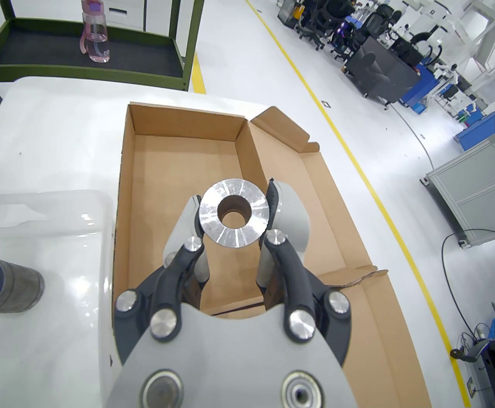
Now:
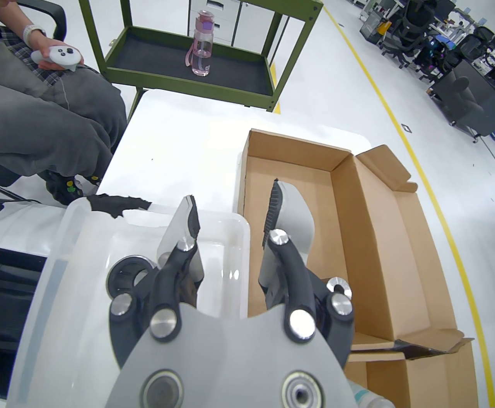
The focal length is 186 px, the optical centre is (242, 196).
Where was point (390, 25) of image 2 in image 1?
[304, 9]
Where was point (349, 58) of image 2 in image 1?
[269, 43]
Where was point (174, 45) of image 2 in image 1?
[67, 32]
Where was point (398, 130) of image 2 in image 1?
[319, 107]
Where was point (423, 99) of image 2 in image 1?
[338, 77]
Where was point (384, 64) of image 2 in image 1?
[302, 47]
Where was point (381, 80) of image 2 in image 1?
[301, 63]
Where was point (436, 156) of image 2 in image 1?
[354, 126]
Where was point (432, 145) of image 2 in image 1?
[349, 117]
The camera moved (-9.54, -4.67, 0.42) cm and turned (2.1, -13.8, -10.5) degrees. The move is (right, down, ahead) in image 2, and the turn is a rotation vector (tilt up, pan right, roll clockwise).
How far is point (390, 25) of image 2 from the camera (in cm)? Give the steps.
Match in image 1: (304, 9)
Lens distortion: too large to triangulate
Depth: about 271.0 cm
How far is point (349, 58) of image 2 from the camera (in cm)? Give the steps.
Match in image 1: (269, 43)
Lens distortion: too large to triangulate
Depth: about 233.1 cm
